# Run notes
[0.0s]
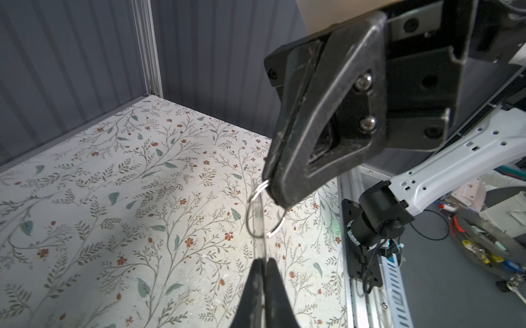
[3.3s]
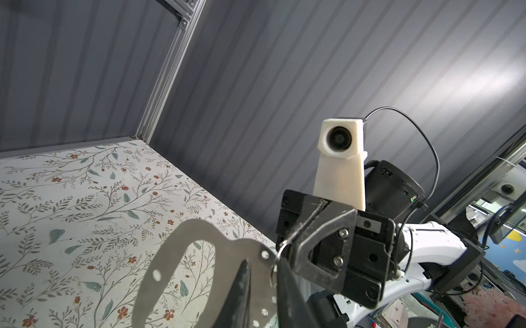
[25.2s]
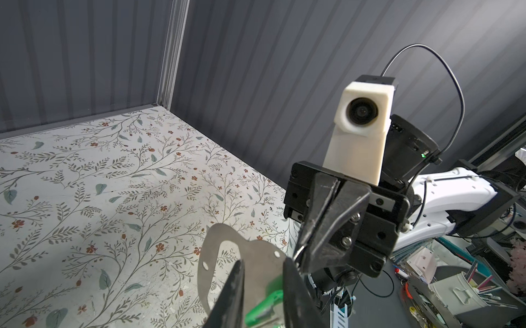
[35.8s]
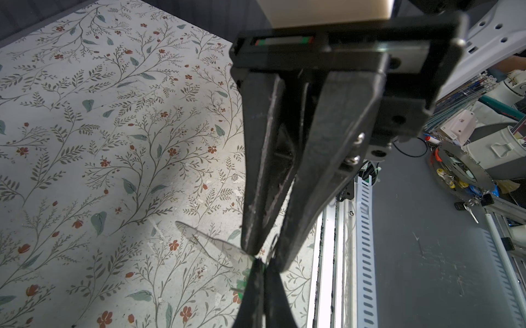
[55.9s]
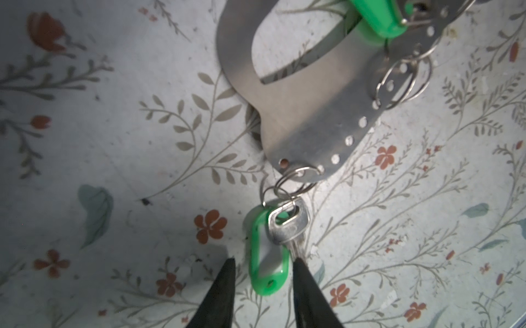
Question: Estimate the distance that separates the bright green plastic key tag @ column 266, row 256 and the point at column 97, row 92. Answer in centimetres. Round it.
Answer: ~10 centimetres

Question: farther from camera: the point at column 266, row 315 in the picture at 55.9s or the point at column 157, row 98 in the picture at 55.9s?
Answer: It would be the point at column 266, row 315 in the picture at 55.9s.

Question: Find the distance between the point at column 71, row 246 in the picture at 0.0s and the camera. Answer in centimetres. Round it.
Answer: 31 centimetres from the camera.

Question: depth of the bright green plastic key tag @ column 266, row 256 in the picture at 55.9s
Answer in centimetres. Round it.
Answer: It's 10 centimetres away.

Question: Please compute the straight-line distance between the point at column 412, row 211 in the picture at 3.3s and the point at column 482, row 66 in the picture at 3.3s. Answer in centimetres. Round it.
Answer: My estimate is 58 centimetres.

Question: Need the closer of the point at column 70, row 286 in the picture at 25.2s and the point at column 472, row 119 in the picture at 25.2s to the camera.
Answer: the point at column 70, row 286 in the picture at 25.2s

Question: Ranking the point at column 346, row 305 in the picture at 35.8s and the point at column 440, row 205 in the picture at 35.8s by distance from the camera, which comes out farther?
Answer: Probably the point at column 440, row 205 in the picture at 35.8s.

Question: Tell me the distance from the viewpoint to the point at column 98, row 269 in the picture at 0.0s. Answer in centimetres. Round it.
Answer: About 29 centimetres.

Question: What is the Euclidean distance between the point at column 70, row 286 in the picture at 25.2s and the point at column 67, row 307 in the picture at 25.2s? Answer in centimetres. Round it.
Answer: It's about 3 centimetres.

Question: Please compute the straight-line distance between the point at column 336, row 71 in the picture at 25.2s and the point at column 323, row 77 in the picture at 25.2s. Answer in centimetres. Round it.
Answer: Close to 4 centimetres.

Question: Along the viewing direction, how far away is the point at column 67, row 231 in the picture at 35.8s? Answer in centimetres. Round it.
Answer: I'd say 26 centimetres.

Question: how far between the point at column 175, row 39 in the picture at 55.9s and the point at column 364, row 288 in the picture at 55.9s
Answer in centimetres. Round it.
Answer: Estimated: 17 centimetres.

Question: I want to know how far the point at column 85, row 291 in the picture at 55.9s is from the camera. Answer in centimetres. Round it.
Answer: Somewhere near 9 centimetres.

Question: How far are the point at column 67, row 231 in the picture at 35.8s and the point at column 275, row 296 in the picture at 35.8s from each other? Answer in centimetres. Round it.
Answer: ~35 centimetres

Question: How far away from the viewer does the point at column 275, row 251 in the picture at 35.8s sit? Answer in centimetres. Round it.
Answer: It's about 9 centimetres away.

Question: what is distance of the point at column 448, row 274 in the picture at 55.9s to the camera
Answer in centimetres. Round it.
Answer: 14 centimetres.

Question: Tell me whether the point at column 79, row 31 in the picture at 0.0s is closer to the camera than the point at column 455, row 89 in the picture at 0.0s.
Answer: No

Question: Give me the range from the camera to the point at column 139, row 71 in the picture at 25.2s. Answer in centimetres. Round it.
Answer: The depth is 63 centimetres.

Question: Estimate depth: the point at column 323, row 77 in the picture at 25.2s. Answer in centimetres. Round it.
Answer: Around 57 centimetres.

